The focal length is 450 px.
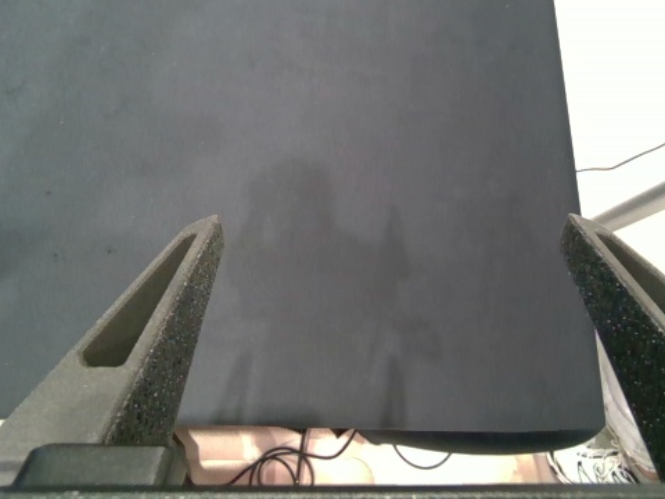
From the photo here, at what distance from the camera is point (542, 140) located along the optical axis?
1.288 feet

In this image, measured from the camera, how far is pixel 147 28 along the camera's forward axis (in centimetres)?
35.9

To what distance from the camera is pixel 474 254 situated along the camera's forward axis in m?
0.35

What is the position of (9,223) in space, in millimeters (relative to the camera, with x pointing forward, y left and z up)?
(303, 212, 17)

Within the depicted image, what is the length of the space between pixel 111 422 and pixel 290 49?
14.31 inches

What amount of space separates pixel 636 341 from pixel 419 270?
0.25 m

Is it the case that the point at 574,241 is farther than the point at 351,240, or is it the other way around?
the point at 351,240

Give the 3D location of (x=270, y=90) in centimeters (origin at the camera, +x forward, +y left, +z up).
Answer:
(36.3, 4.9, 12.7)

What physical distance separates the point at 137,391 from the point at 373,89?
13.75 inches

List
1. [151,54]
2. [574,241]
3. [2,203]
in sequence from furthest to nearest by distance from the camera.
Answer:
[151,54]
[2,203]
[574,241]

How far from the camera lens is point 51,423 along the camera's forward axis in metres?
0.07

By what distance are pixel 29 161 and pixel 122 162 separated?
59mm

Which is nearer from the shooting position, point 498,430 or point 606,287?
point 606,287

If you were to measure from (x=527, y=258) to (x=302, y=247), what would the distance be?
0.597 feet

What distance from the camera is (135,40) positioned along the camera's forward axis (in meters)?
0.35

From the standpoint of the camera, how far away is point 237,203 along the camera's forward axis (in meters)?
0.33

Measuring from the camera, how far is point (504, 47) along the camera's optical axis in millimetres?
414

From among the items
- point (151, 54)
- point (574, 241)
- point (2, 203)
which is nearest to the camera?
point (574, 241)

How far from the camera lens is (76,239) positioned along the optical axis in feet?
1.01

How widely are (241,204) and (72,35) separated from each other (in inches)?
7.26

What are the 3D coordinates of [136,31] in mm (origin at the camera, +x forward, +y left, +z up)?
(357, 153, 171)

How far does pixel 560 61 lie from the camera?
420mm

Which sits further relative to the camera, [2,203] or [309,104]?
[309,104]
